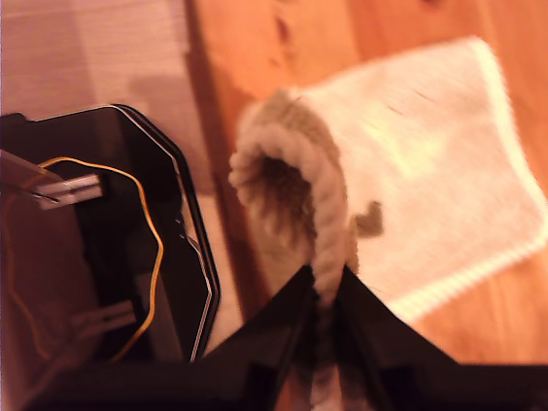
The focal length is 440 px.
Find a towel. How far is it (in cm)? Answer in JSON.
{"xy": [428, 160], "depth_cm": 27.3}
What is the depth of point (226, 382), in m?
0.055
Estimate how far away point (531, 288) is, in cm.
28.3
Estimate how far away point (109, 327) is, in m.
0.823
